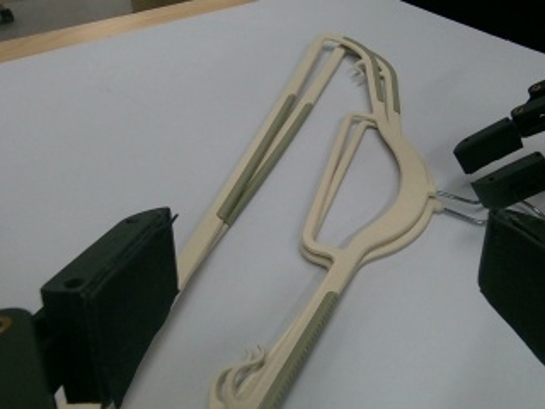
Input: Distance of pixel column 174, row 201 from the lens (millimeters)?
Output: 231 millimetres.
Input: quick q: pixel column 259, row 348 under 73 millimetres from the cam? Reply YES or NO.
Output: NO.
Input: Work out how far pixel column 431, row 147 is from the camera's viewpoint. Answer in millimeters.
Output: 287 millimetres.
